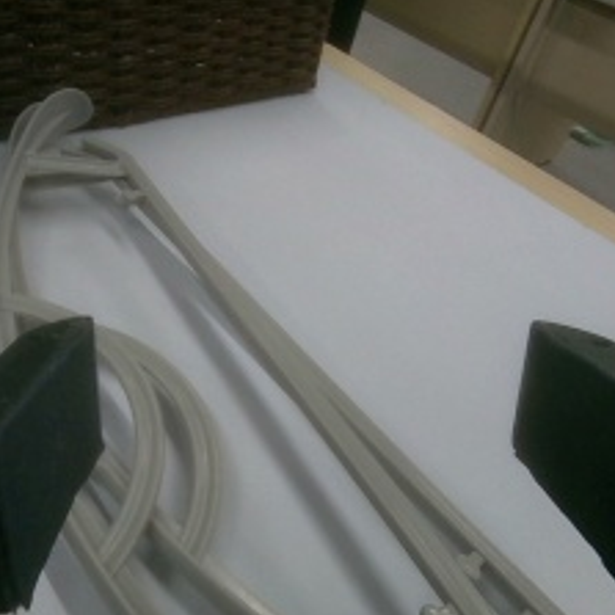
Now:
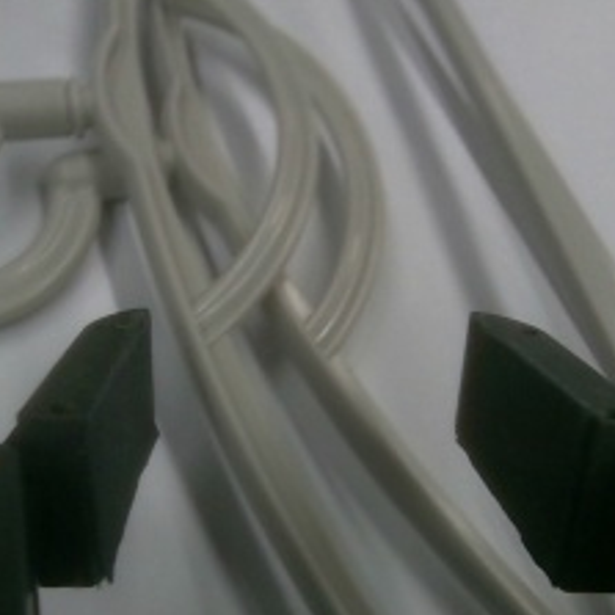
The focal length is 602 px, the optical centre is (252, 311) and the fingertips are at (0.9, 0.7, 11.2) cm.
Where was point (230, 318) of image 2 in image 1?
[126, 549]
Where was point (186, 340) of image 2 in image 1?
[96, 578]
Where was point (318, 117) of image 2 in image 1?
[147, 374]
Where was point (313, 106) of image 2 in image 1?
[142, 369]
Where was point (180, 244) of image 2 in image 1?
[78, 506]
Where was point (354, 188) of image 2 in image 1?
[187, 414]
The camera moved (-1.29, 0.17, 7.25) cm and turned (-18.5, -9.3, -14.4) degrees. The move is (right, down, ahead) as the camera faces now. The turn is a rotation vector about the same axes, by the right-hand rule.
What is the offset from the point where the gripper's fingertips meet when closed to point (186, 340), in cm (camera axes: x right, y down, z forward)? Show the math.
In image 1: (96, 578)
Lens distortion: small, but the shift is too small to rely on once the turn is undone
Estimated depth ≈ 12.7 cm
Right of the camera = (x − centre x) × depth ÷ focal length = (186 − 252) × 12.7 ÷ 602 = -1.4 cm
Down from the camera = (y − centre y) × depth ÷ focal length = (340 − 311) × 12.7 ÷ 602 = 0.6 cm
Offset = (right, down, depth) − fingertips = (-1.4, 0.6, 12.7) − (0.9, 0.7, 11.2) = (-2.3, -0.1, 1.5) cm
Would closing now pinch that exact spot? maybe
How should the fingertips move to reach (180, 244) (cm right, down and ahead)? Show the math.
In image 1: (78, 506)
Lens distortion: small, but the shift is too small to rely on once the turn is undone
Estimated depth ≈ 14.1 cm
Right of the camera = (x − centre x) × depth ÷ focal length = (180 − 252) × 14.1 ÷ 602 = -1.7 cm
Down from the camera = (y − centre y) × depth ÷ focal length = (244 − 311) × 14.1 ÷ 602 = -1.6 cm
Offset = (right, down, depth) − fingertips = (-1.7, -1.6, 14.1) − (0.9, 0.7, 11.2) = (-2.6, -2.3, 2.9) cm
Would closing now pinch that exact spot? no
